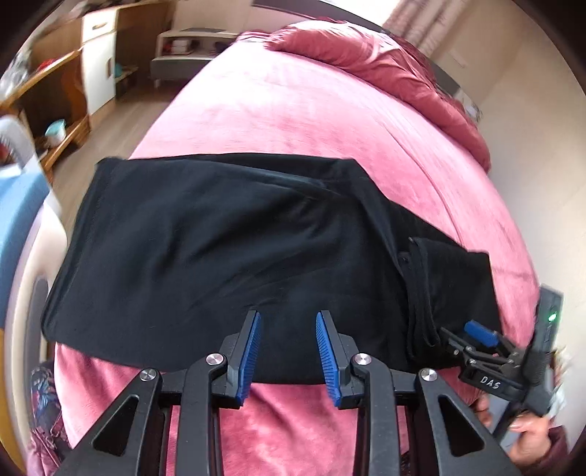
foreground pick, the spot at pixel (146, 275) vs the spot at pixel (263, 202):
spot at pixel (146, 275)
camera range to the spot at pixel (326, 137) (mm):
355
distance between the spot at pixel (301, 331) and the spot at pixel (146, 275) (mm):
138
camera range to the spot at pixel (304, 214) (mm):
238
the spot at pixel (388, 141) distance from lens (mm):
454
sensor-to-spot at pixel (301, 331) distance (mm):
182
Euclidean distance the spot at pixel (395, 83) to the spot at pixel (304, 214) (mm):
1126
